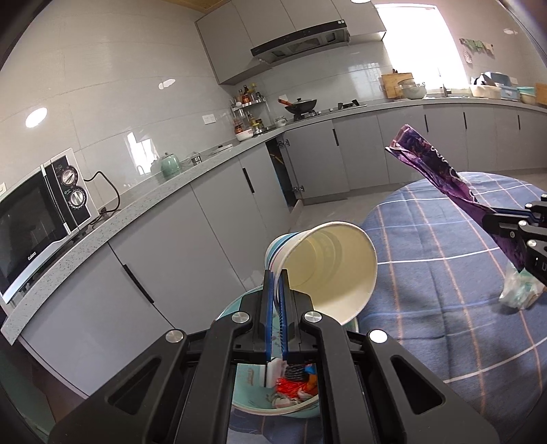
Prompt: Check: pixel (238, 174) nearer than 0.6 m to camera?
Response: No

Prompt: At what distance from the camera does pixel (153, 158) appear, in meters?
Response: ~1.18 m

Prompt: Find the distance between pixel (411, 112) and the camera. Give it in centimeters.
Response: ~125 cm

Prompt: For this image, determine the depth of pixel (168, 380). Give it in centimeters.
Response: ~4 cm

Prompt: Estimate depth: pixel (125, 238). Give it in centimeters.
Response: ~49 cm

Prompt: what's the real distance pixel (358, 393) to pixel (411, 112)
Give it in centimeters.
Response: ~188 cm

